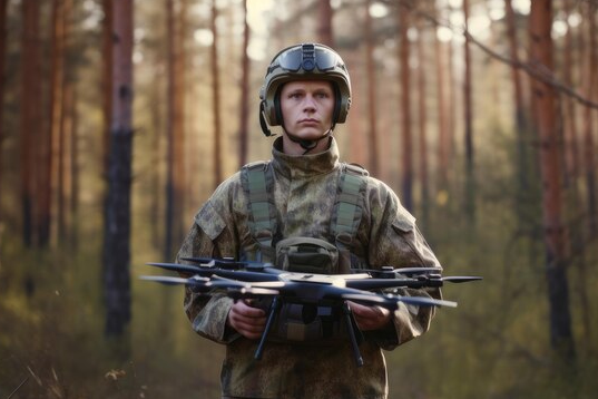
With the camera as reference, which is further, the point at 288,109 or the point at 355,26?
the point at 355,26

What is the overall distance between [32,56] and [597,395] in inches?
679

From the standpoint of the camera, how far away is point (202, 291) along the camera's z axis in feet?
11.1

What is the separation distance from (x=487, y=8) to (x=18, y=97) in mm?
15312

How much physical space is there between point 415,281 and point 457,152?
2225 centimetres

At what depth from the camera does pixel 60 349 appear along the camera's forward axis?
951cm

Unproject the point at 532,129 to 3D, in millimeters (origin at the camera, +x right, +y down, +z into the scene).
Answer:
(4362, -1298, 16457)

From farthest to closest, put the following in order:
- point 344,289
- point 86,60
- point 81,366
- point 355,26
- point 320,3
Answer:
point 355,26 > point 86,60 > point 320,3 > point 81,366 > point 344,289

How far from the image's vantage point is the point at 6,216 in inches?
1061

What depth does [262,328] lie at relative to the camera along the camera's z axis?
361 cm

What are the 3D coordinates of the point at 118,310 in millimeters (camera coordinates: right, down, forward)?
(-2778, 1706, 13736)

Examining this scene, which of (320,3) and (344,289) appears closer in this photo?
(344,289)

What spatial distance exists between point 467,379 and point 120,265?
18.0ft

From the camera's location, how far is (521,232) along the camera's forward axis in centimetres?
1310

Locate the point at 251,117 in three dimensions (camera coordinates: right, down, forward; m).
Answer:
(-2.17, -3.71, 40.23)

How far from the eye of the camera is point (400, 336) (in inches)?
149

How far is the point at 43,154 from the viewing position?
81.1 ft

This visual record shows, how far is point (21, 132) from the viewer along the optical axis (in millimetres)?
22175

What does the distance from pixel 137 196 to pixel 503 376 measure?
2336cm

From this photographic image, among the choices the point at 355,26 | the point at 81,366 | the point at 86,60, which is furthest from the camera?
the point at 355,26

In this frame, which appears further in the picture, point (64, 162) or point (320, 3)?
point (64, 162)

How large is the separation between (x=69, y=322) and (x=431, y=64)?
3294 centimetres

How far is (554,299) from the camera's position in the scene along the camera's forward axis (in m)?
11.9
